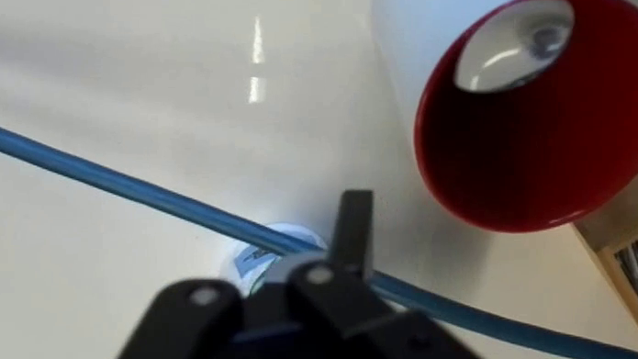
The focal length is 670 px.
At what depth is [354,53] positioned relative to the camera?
311 mm

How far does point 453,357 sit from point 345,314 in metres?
0.023

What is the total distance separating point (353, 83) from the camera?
0.320 metres

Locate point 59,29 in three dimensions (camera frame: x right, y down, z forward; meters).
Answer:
(-0.105, -0.062, 0.289)

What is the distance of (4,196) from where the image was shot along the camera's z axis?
0.328 meters

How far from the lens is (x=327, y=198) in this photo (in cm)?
35.4

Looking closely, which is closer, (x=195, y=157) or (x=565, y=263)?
(x=195, y=157)

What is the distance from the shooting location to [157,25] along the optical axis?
29.3 cm

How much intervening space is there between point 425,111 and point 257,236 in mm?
89

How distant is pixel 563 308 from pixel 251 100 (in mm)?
250

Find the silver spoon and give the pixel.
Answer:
(511, 49)

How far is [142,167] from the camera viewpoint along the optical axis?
0.329 metres

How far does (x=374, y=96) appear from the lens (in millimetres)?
326

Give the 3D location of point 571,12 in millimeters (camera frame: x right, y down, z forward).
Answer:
(91, -60, 232)

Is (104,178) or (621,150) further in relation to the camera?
(104,178)

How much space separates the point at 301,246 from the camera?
0.855 feet

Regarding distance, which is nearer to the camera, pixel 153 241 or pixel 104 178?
pixel 104 178

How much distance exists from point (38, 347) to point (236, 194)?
5.41 inches
